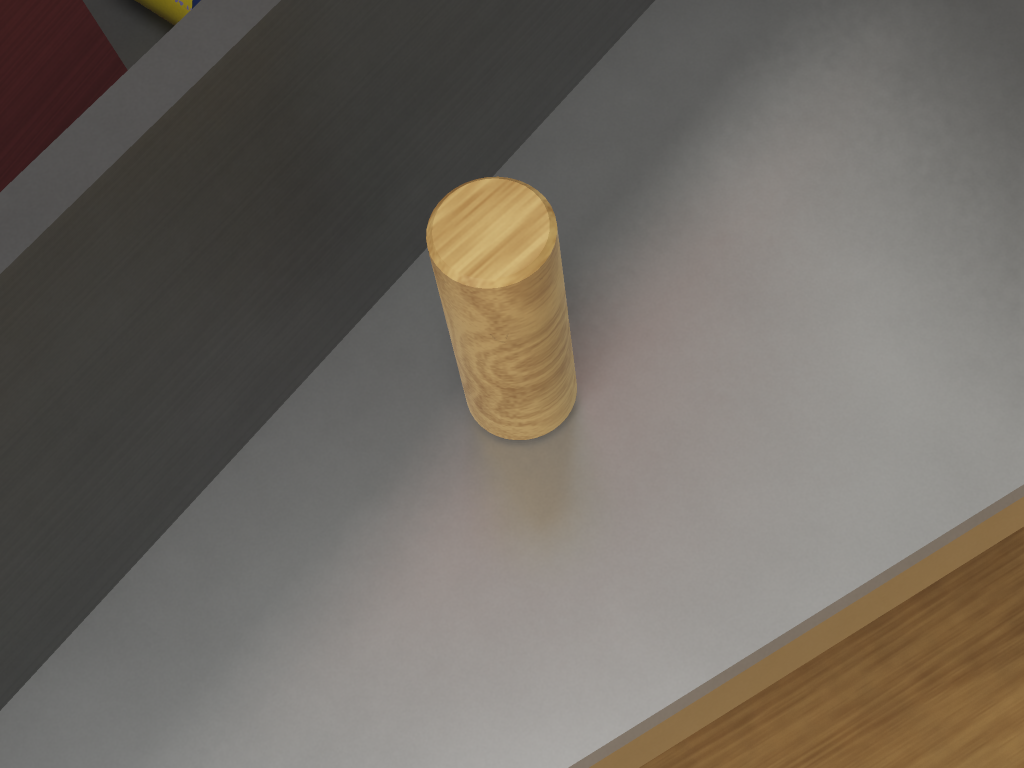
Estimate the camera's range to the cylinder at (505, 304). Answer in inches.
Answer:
14.3 inches
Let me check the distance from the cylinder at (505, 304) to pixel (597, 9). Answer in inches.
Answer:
5.0 inches
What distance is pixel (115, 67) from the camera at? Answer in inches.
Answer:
15.2 inches
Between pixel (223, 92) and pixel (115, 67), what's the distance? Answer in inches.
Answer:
2.2 inches
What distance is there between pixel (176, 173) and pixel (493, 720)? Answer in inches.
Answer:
5.7 inches
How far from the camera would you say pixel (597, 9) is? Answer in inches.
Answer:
18.0 inches
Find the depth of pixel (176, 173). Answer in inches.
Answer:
13.6 inches
